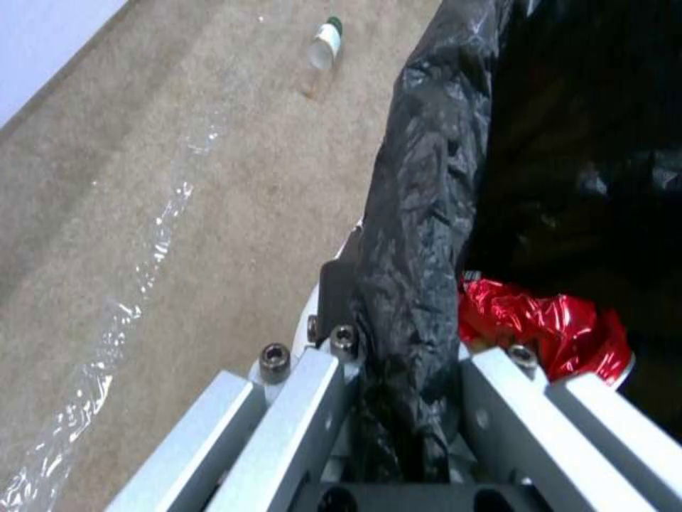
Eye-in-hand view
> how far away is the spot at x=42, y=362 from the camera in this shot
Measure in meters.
0.410
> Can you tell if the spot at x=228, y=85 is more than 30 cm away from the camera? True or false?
true
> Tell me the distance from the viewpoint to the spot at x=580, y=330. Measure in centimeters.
20.1
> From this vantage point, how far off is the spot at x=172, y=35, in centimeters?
68.2
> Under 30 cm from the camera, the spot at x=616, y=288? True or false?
true
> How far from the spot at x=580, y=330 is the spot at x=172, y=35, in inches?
30.1
